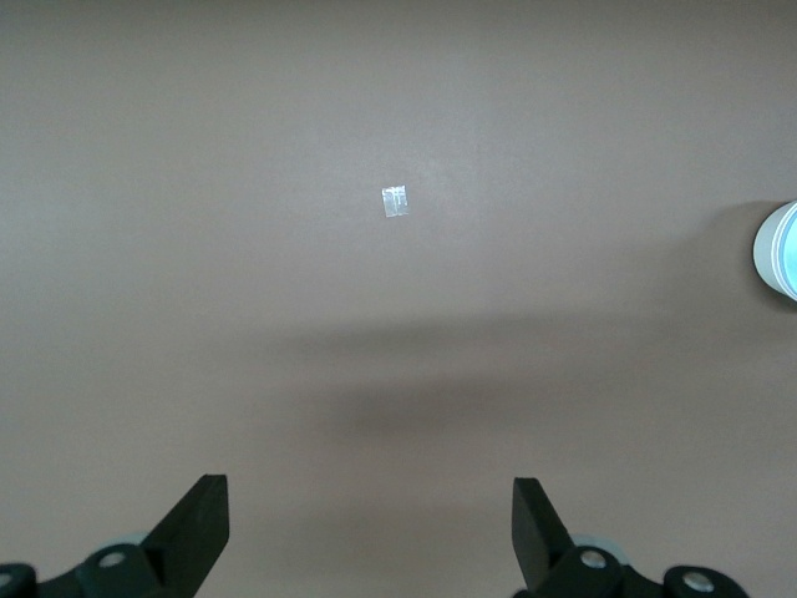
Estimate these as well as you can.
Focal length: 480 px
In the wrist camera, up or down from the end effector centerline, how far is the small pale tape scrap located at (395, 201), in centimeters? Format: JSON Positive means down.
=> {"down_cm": -14.1}
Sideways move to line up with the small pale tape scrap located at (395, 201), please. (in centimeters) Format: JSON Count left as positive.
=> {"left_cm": -0.2}
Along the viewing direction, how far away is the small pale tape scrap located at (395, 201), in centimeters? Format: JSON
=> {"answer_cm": 51.6}
